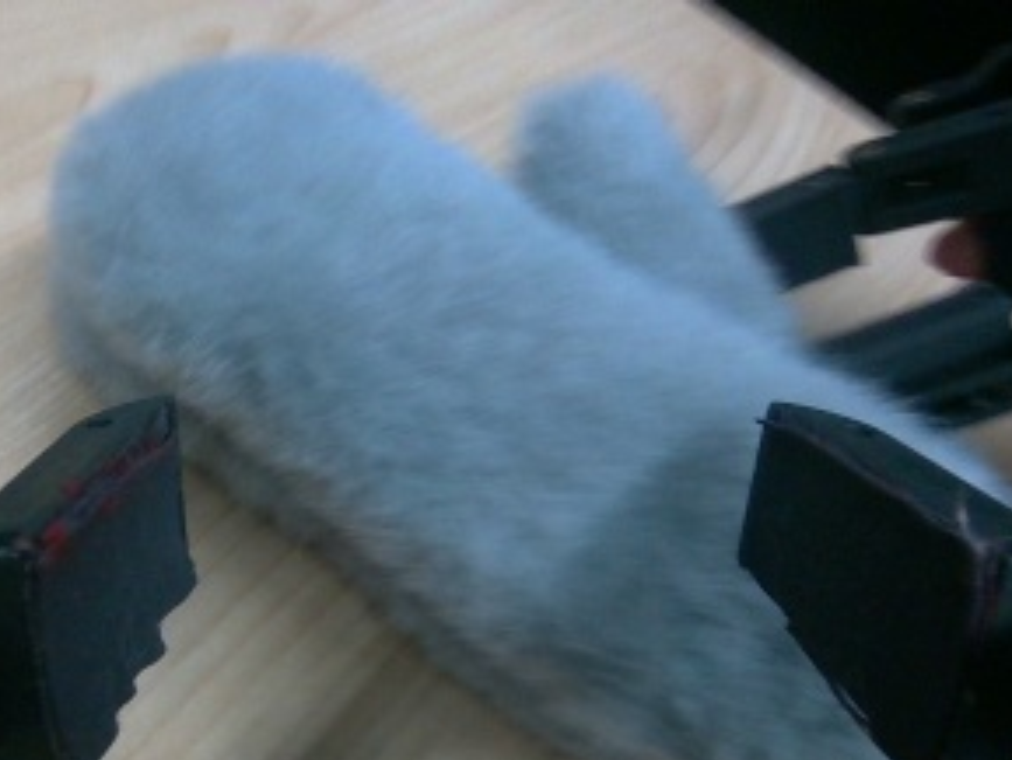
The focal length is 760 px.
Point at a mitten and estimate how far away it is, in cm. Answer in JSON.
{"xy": [442, 404], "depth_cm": 11.8}
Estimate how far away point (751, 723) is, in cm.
11.3
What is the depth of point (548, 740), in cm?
13.9
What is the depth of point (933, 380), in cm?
10.9
